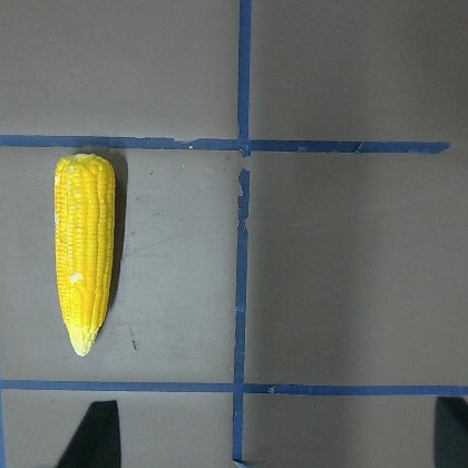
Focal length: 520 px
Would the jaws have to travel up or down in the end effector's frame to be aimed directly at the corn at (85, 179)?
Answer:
It's up in the gripper's frame.
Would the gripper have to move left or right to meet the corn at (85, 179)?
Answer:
Left, no doubt.
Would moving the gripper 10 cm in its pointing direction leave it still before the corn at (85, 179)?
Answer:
Yes.
